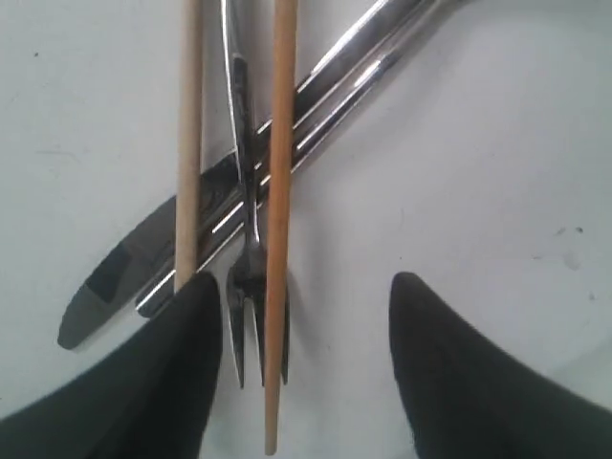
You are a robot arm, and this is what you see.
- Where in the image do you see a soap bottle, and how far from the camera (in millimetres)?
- I don't see a soap bottle.
